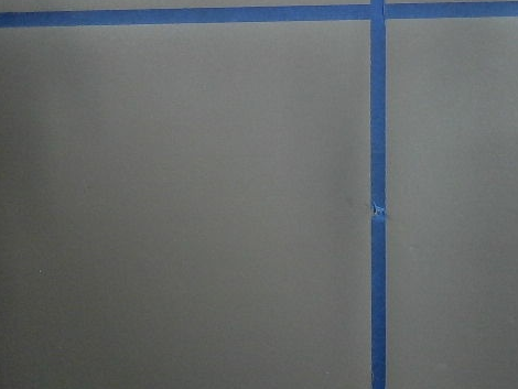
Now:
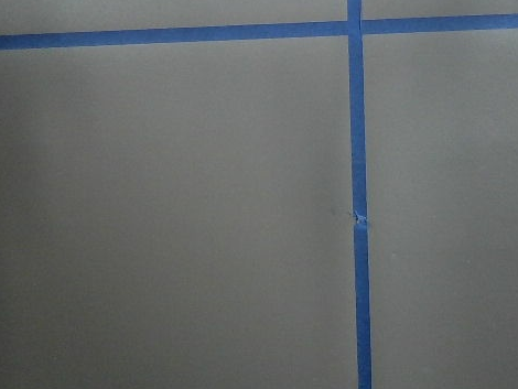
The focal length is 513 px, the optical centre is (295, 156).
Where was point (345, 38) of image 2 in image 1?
[367, 22]
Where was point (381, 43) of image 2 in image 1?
[405, 28]
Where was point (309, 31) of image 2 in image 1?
[330, 14]
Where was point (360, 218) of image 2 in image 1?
[378, 210]
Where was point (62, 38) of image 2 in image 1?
[71, 16]
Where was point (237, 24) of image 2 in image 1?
[255, 6]
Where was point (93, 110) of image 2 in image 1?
[102, 93]
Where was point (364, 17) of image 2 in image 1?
[387, 0]
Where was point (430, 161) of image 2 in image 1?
[452, 152]
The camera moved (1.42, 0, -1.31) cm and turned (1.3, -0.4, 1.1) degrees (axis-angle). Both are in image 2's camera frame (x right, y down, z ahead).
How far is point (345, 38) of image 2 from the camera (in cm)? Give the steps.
Same point in image 1: (367, 22)
Lens distortion: small
Without the rotation = (367, 22) rotated by (-1.3, 0.4, -1.1) degrees = (368, 33)
Shift in x = 368 − 345 = 23 px
Pixels from centre = 368 − 295 = 73 px
Depth = (focal length × move right − pixels from centre × move ahead) ÷ shift = (513 × 1.42 − 73 × (-1.31)) ÷ 23 = (728.46 − (-95.63)) ÷ 23 = 824.09 ÷ 23 = 35.8 cm
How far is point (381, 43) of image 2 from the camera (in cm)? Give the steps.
Same point in image 1: (405, 28)
Lens distortion: small
Without the rotation = (405, 28) rotated by (-1.3, 0.4, -1.1) degrees = (406, 38)
Shift in x = 406 − 381 = 25 px
Pixels from centre = 406 − 295 = 111 px
Depth = (focal length × move right − pixels from centre × move ahead) ÷ shift = (513 × 1.42 − 111 × (-1.31)) ÷ 25 = (728.46 − (-145.41)) ÷ 25 = 873.87 ÷ 25 = 35.0 cm
